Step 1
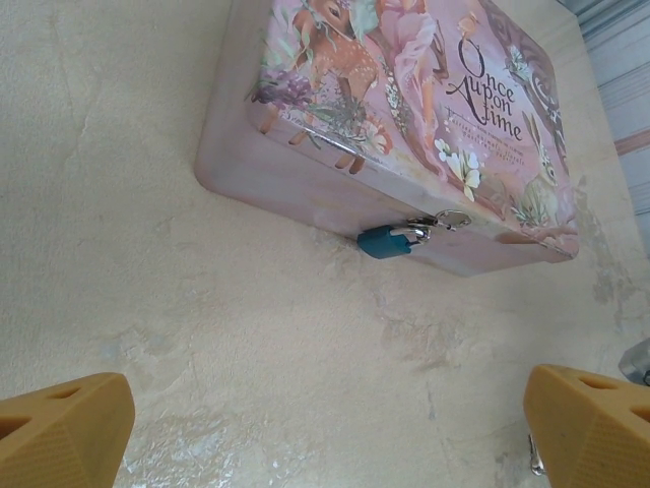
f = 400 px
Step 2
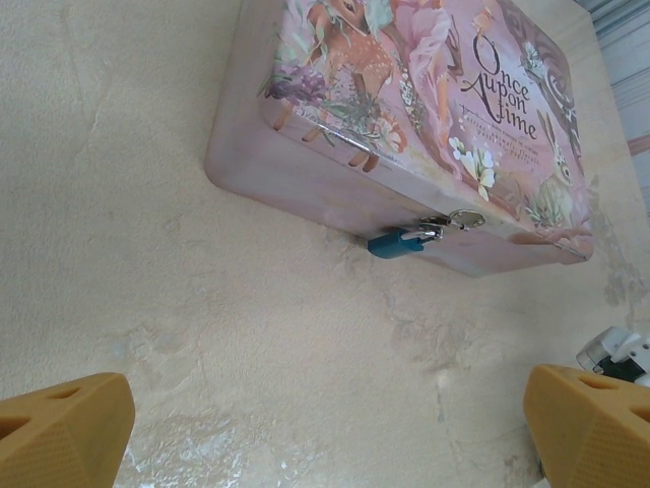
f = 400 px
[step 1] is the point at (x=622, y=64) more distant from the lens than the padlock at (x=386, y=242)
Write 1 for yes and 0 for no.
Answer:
1
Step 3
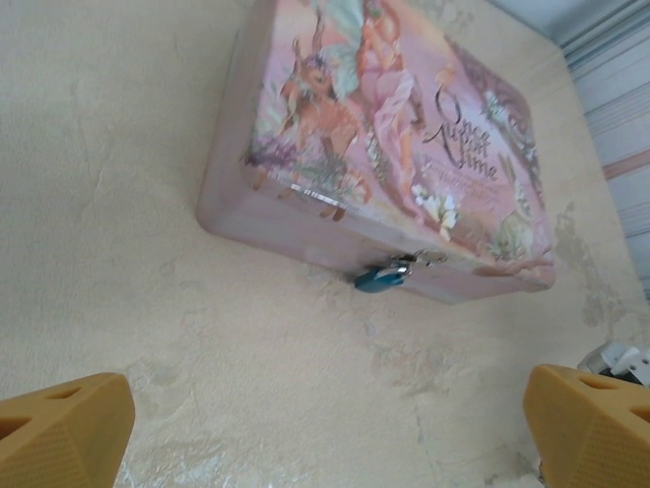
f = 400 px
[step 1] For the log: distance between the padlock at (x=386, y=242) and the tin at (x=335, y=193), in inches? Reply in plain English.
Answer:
From the padlock at (x=386, y=242) to the tin at (x=335, y=193) it is 2.1 inches.
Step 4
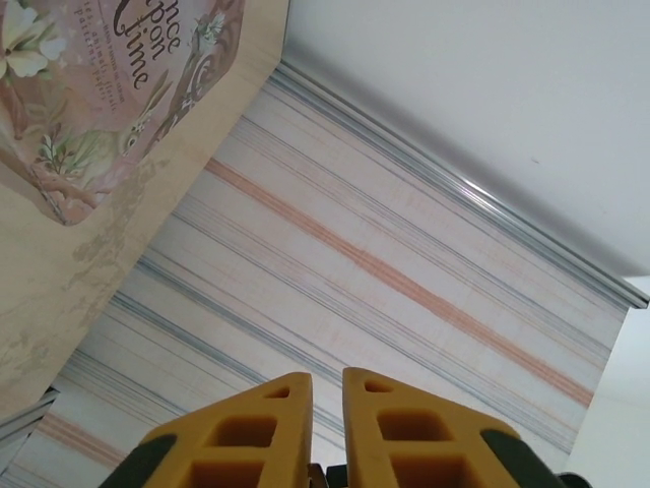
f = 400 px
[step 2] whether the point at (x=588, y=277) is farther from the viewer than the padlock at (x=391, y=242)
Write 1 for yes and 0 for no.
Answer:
1
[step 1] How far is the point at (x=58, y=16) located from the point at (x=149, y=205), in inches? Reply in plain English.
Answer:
distance from the point at (x=58, y=16) to the point at (x=149, y=205) is roughly 4.1 inches
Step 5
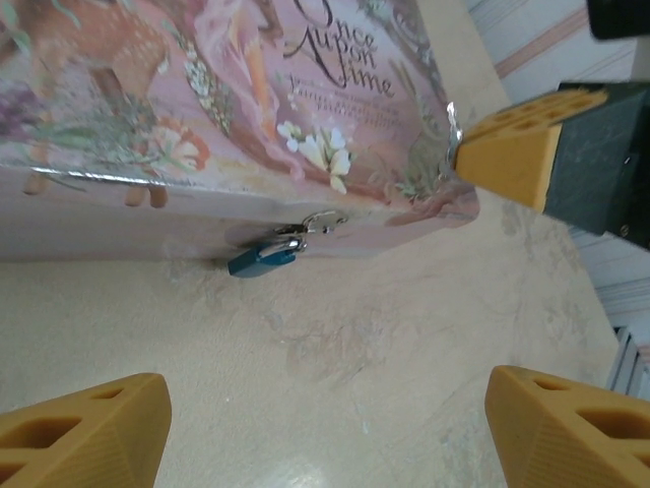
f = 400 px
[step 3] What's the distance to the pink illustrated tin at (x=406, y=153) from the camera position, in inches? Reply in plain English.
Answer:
From where the picture was taken, the pink illustrated tin at (x=406, y=153) is about 9.2 inches away.
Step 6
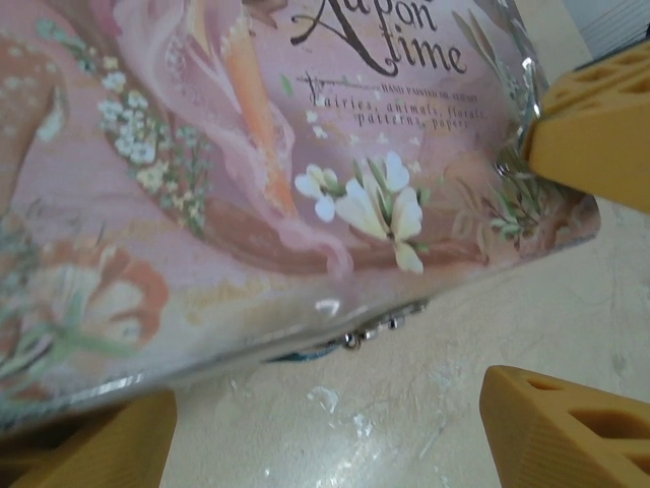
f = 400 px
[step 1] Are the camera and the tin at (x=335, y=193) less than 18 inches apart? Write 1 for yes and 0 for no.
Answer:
1
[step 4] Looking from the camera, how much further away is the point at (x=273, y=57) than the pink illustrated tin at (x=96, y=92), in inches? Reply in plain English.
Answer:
The camera's distance to the point at (x=273, y=57) is greater than its distance to the pink illustrated tin at (x=96, y=92) by 20.5 inches.
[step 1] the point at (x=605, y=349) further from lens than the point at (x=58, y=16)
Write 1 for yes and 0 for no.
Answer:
1
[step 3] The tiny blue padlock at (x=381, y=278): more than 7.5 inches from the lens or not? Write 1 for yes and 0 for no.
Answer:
1
